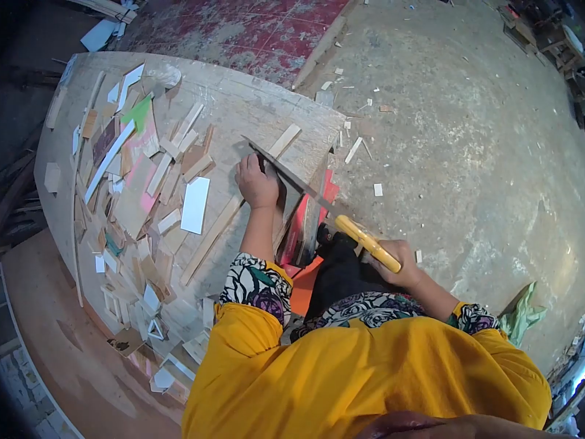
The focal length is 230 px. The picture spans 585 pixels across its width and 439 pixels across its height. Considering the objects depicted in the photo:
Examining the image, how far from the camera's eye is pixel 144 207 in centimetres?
54.2

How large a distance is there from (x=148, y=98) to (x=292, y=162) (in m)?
0.54

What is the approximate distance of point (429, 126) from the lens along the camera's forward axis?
1.00 metres

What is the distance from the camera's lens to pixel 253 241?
1.379 feet

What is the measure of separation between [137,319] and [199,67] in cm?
82.4

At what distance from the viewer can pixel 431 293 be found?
32.9cm

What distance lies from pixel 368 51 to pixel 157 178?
1.30 m

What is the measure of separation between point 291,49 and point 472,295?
1.88 m

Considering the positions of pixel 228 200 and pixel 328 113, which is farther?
pixel 228 200

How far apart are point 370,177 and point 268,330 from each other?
3.369ft

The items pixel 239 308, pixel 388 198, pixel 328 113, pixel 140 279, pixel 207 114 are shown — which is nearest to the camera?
pixel 239 308

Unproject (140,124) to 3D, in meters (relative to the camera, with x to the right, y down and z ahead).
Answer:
(-0.480, -0.296, 0.537)

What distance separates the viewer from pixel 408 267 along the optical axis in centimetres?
34.4

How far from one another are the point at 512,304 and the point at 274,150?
1.89m

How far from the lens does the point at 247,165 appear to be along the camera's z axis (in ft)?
1.45

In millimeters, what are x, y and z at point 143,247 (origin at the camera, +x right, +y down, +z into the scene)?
(-447, 77, 562)

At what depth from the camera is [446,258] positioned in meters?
1.09

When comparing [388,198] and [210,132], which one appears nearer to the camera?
[210,132]

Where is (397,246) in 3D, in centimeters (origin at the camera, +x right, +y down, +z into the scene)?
(18.1, 4.5, 35.7)

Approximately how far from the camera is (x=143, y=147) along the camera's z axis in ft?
1.76

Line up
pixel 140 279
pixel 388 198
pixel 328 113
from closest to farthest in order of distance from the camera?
pixel 328 113, pixel 140 279, pixel 388 198

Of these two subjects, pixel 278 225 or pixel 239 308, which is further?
pixel 278 225

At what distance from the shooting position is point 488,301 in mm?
1047
